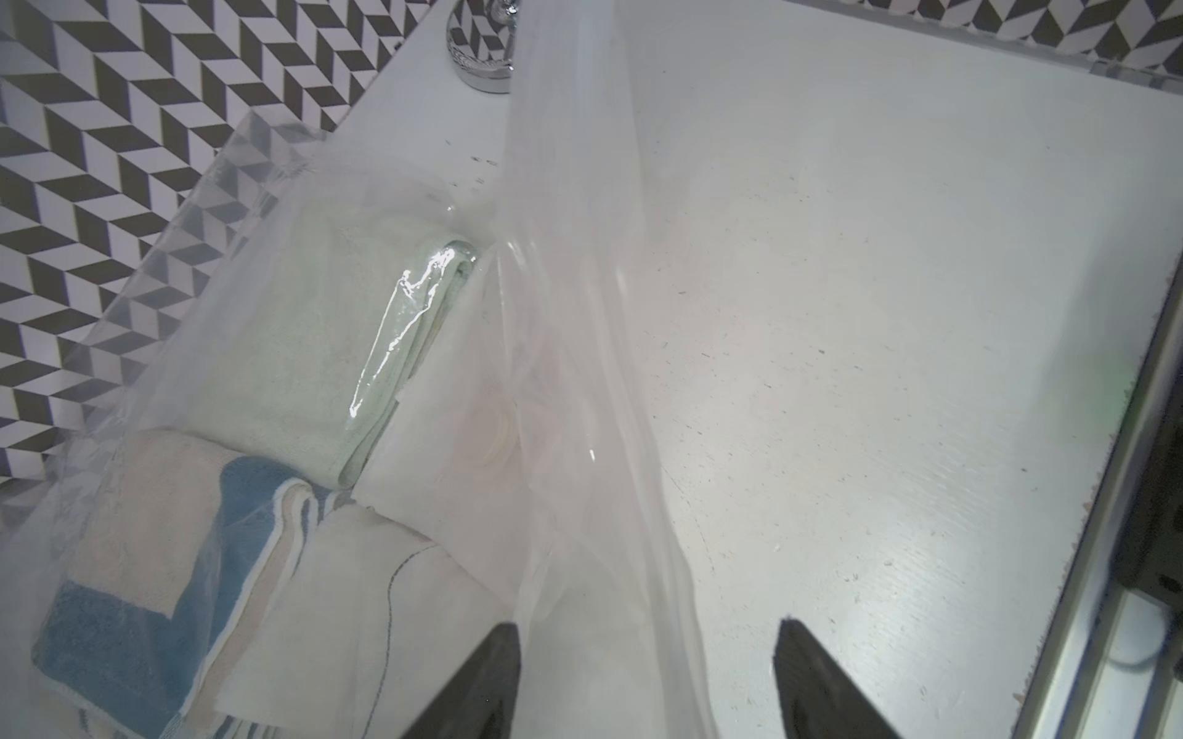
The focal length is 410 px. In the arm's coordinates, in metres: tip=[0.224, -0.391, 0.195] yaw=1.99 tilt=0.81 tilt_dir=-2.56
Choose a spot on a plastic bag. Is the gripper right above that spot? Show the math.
Plastic bag: at (398, 321)
Where the gripper would land: (660, 564)
Error right in the image ≈ -0.203 m
Error up in the image ≈ 0.170 m
Image right, in the arm's axes = (cos(yaw), sin(yaw)) = (cos(1.99), sin(1.99)) = (-0.407, 0.913)
Image up, in the arm's axes = (-sin(yaw), cos(yaw)) = (-0.913, -0.407)
Move = error right · image right + error up · image up = -0.203 · (-0.407, 0.913) + 0.170 · (-0.913, -0.407) = (-0.073, -0.255) m
New position = tip + move = (0.224, -0.391) + (-0.073, -0.255) = (0.151, -0.646) m
Distance to move = √((-0.073)² + (-0.255)²) = 0.265 m
Lined up (within 0.02 m)? 0.265 ≥ 0.02, so no
